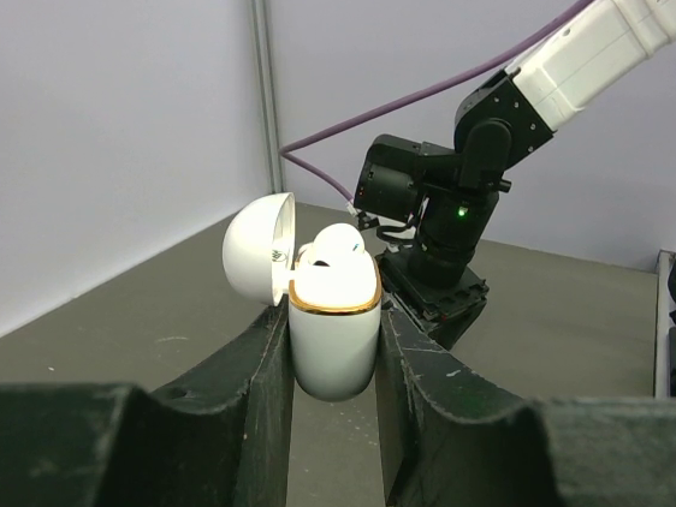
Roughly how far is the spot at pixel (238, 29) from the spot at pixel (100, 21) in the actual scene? The spot at pixel (100, 21) lies at a distance from the spot at pixel (238, 29) of about 28.4 centimetres.
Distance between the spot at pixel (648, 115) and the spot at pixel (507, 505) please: Between the spot at pixel (648, 115) and the spot at pixel (507, 505), the distance is 76.2 centimetres.
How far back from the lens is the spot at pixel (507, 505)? The distance between the lens and the spot at pixel (507, 505) is 4.0 centimetres.
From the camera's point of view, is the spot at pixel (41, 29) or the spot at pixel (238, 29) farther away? Of the pair the spot at pixel (238, 29) and the spot at pixel (41, 29), the one farther out is the spot at pixel (238, 29).
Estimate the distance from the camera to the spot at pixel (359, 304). The camera sees the spot at pixel (359, 304) at a depth of 10.8 centimetres.
